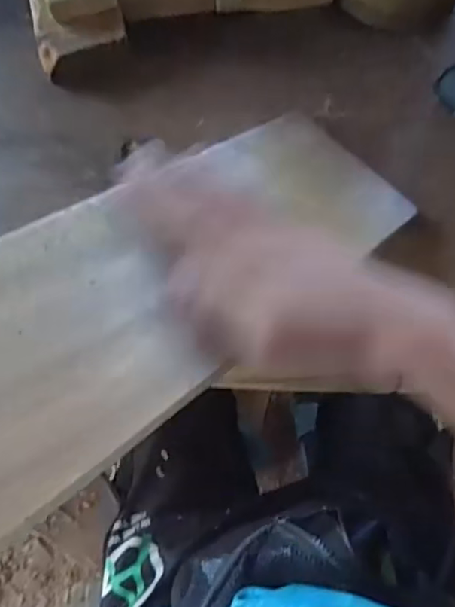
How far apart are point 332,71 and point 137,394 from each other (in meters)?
0.294

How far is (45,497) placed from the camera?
0.641 feet

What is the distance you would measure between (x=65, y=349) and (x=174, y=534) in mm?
295

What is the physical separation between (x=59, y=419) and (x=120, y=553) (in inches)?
12.33

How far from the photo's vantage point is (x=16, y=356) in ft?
0.737

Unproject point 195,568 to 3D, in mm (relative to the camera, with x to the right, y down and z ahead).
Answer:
(-23, 202, 434)

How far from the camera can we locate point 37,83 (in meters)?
0.417

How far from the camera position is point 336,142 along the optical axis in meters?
0.400

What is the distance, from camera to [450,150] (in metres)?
0.404

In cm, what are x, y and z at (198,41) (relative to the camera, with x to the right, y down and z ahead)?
(-1.8, -17.8, 42.7)

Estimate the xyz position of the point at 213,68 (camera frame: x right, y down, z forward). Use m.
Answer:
(-0.008, -0.160, 0.425)

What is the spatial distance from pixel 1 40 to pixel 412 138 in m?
0.287

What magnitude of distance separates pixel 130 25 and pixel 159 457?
34.2 centimetres

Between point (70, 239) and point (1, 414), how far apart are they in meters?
0.089

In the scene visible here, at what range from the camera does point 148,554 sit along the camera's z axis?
46.7cm

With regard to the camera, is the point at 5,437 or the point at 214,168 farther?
the point at 214,168

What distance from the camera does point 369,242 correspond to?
0.302 m

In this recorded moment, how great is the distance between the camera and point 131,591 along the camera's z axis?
46.2 cm

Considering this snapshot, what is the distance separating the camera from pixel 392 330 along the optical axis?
0.245 metres
